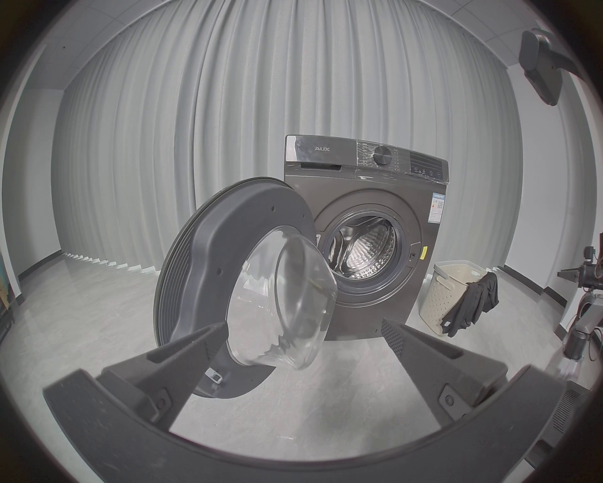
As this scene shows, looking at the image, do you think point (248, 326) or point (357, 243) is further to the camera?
point (357, 243)

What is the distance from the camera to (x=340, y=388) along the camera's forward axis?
485mm

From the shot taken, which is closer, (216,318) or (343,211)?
(216,318)

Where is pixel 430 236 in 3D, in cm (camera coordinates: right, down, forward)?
(49.6, -1.7, 52.4)

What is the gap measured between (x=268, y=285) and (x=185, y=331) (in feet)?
0.400

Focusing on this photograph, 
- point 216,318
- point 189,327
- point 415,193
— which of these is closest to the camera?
point 189,327

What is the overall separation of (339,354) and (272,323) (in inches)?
24.12

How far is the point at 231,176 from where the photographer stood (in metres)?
0.952

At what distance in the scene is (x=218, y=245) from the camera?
17.1 centimetres

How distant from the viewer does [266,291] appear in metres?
0.223

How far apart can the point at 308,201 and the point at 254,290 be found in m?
0.347

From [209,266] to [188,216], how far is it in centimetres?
111.5

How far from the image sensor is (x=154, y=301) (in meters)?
0.129

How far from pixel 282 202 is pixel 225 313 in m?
0.197

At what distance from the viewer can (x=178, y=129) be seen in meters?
0.786

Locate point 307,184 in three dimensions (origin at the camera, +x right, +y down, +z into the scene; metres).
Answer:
(0.020, -0.171, 0.477)

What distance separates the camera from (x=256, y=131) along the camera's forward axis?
84.7 centimetres

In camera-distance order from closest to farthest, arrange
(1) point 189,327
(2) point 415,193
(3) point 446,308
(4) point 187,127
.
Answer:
(1) point 189,327
(2) point 415,193
(3) point 446,308
(4) point 187,127

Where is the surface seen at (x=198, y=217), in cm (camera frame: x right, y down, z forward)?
(-11.7, -2.7, 16.8)

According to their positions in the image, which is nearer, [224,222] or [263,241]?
[224,222]

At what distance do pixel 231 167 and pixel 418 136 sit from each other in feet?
4.371

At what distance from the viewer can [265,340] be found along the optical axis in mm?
219

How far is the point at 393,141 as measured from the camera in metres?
0.918
